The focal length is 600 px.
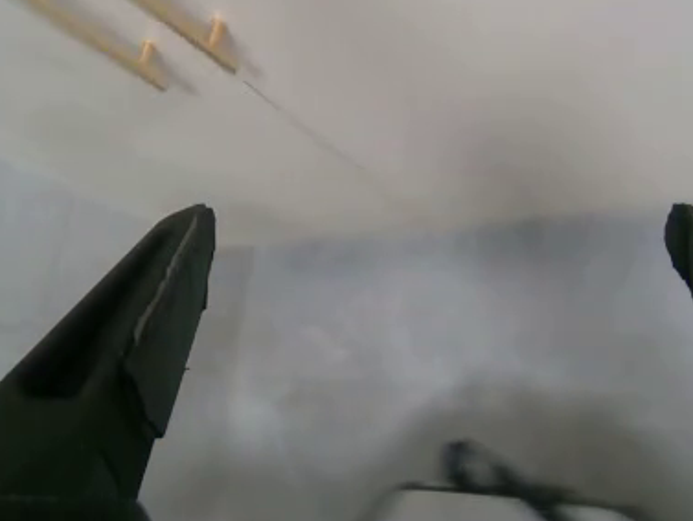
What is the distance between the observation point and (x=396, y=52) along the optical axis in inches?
17.51

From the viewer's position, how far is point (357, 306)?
41.79 inches

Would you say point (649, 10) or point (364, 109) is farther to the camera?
point (364, 109)

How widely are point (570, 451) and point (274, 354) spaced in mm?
551

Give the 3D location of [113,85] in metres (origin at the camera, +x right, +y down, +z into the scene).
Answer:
(-0.206, -0.156, 0.548)

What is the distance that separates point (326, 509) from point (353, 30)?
2.567 ft

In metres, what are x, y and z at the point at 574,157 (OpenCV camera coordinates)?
(0.219, -0.099, 0.559)

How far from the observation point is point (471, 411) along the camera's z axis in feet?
2.91

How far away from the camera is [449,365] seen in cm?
93.0

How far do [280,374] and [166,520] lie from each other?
0.936 feet

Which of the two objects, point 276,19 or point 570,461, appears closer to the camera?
point 276,19

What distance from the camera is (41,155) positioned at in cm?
73.2

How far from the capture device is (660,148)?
521 millimetres

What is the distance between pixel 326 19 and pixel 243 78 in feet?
0.38

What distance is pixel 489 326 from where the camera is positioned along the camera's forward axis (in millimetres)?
910

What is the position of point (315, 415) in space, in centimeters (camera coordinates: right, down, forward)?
(-5.0, 26.1, 103.9)

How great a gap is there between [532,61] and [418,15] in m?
0.10

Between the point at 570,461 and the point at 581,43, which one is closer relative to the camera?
the point at 581,43

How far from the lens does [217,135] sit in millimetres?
617

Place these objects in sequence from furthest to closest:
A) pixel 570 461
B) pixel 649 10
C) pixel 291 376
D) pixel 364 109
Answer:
1. pixel 291 376
2. pixel 570 461
3. pixel 364 109
4. pixel 649 10

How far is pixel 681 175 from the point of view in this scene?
56.5 cm

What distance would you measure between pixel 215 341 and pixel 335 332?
205mm

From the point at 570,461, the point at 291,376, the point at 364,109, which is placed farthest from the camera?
the point at 291,376
